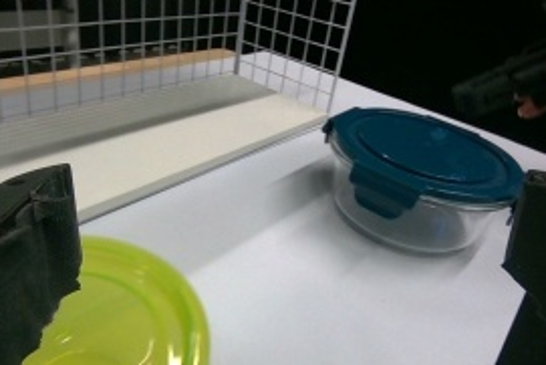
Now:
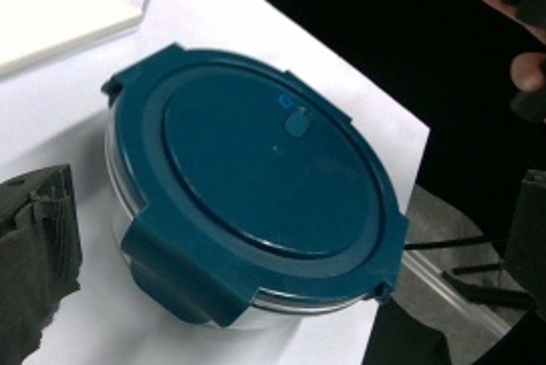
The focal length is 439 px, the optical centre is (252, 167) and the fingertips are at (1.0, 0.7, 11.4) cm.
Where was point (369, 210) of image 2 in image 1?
[497, 167]
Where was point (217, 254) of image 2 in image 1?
[402, 175]
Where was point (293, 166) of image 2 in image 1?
[440, 149]
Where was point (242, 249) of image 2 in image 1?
[418, 176]
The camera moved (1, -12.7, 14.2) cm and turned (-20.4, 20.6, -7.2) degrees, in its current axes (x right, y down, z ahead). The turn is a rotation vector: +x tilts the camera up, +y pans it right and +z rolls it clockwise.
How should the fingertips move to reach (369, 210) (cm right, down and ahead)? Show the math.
Match in image 1: (497, 167)
Lens distortion: small
Corrected for the turn = (497, 167) rotated by (20.4, -20.6, 7.2) degrees = (332, 33)
Disparity in y = 33 - 210 = -177 px
Pixels from centre = 33 - 167 = -134 px
Depth = (focal length × move down - pixels from centre × move ahead) / disparity = (439 × (-12.7) - (-134) × 14.2) / (-177) = (-5575.3 - (-1902.8)) / (-177) = -3672.5 / (-177) = 20.7 cm
Right of the camera = (x - centre x) × depth / focal length = (369 - 252) × 20.7 / 439 = 5.5 cm
Down from the camera = (y - centre y) × depth / focal length = (210 - 167) × 20.7 / 439 = 2.0 cm
From the fingertips = (right, down, depth) - fingertips = (5.5, 2.0, 20.7) - (1.0, 0.7, 11.4) = (4.5, 1.3, 9.3) cm
Between the fingers? no
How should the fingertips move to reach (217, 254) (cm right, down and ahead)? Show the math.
Match in image 1: (402, 175)
Lens distortion: small
Corrected for the turn = (402, 175) rotated by (20.4, -20.6, 7.2) degrees = (249, 25)
Disparity in y = 25 - 254 = -229 px
Pixels from centre = 25 - 167 = -142 px
Depth = (focal length × move down - pixels from centre × move ahead) / disparity = (439 × (-12.7) - (-142) × 14.2) / (-229) = (-5575.3 - (-2016.4)) / (-229) = -3558.9 / (-229) = 15.5 cm
Right of the camera = (x - centre x) × depth / focal length = (217 - 252) × 15.5 / 439 = -1.2 cm
Down from the camera = (y - centre y) × depth / focal length = (254 - 167) × 15.5 / 439 = 3.1 cm
From the fingertips = (right, down, depth) - fingertips = (-1.2, 3.1, 15.5) - (1.0, 0.7, 11.4) = (-2.2, 2.4, 4.1) cm
Between the fingers? no
